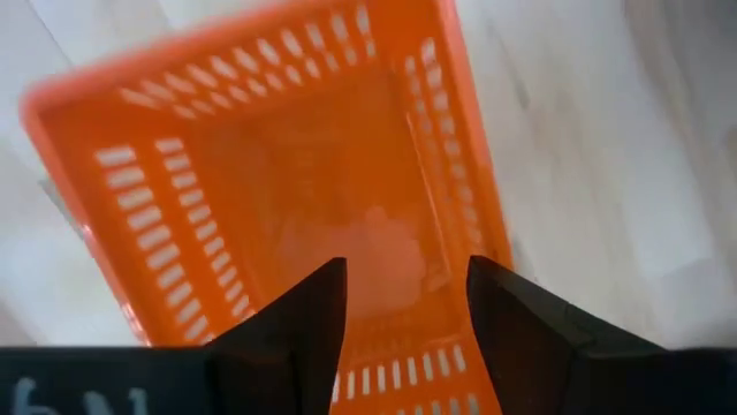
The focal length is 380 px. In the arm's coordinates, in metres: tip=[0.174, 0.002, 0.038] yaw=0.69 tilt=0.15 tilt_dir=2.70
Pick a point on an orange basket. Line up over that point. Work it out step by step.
Orange basket: pixel (265, 149)
Going straight down, the gripper lands at: (403, 224)
Offset right in the picture ≈ -0.057 m
Offset up in the picture ≈ 0.033 m
Picture right, in the arm's axes = (cos(yaw), sin(yaw)) = (cos(0.69), sin(0.69)) = (0.771, 0.637)
Picture up, in the arm's axes = (-sin(yaw), cos(yaw)) = (-0.637, 0.771)
Move = offset right × picture right + offset up × picture up = -0.057 × (0.771, 0.637) + 0.033 × (-0.637, 0.771) = (-0.065, -0.011) m
New position = tip + move = (0.174, 0.002) + (-0.065, -0.011) = (0.109, -0.009) m
Distance to move = √((-0.065)² + (-0.011)²) = 0.066 m
Already lined up (within 0.02 m)? 0.066 ≥ 0.02, so no
